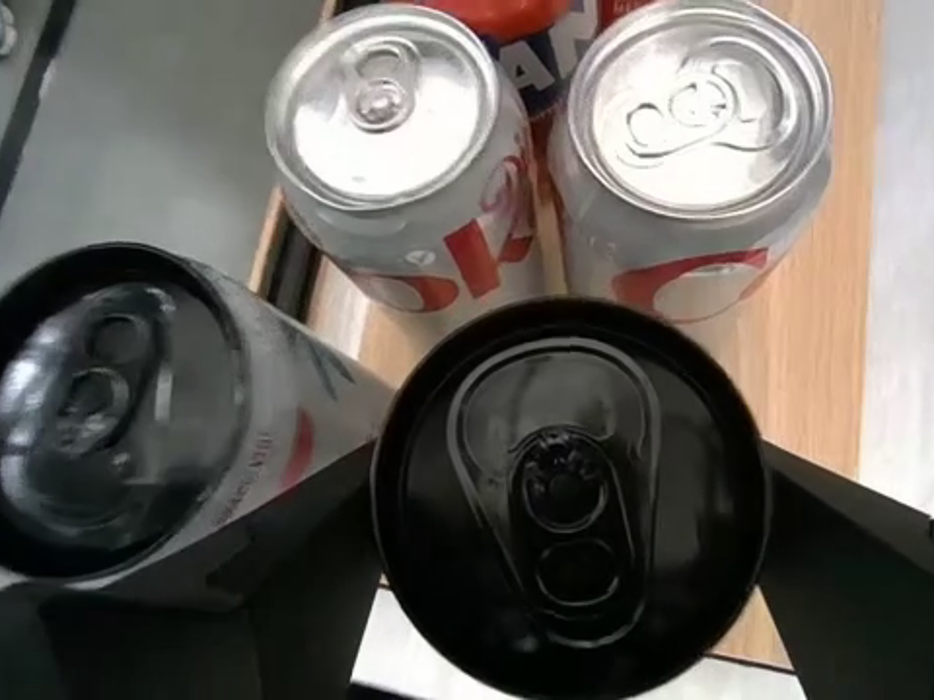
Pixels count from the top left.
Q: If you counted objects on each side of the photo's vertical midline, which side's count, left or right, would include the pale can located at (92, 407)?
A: left
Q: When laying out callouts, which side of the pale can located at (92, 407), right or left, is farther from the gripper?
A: left
